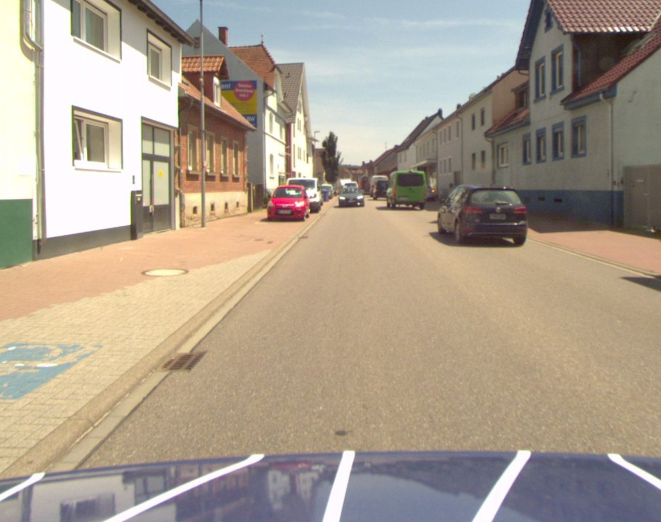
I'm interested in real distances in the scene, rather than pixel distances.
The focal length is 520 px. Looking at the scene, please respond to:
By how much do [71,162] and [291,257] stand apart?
5.16 meters

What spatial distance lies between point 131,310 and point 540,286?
6.24m

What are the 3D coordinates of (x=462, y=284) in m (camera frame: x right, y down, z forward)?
(2.20, 0.35, 8.66)

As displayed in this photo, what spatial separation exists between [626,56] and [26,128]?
747 inches

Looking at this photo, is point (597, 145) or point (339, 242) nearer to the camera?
point (339, 242)

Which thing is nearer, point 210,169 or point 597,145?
point 597,145

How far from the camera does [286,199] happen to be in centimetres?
2202

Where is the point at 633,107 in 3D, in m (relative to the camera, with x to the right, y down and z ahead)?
(9.45, -4.76, 15.27)

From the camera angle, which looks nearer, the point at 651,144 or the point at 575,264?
the point at 575,264

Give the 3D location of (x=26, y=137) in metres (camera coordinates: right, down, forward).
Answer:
(-5.54, -2.28, 9.47)

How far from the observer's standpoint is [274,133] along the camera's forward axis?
35.7m

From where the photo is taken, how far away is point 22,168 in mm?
9424

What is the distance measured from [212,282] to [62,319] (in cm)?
274

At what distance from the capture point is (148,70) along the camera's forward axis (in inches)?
593

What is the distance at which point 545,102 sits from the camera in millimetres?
21109

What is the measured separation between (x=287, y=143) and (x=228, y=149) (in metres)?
17.9

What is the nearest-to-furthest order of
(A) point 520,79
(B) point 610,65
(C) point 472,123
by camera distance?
(B) point 610,65 → (A) point 520,79 → (C) point 472,123

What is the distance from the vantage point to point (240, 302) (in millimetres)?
7949

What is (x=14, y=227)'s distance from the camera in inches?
368

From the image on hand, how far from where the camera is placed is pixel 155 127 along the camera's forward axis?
15060 millimetres

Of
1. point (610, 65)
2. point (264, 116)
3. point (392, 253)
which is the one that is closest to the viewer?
point (392, 253)

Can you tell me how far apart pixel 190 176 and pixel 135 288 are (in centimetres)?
1099

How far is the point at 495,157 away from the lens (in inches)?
1154
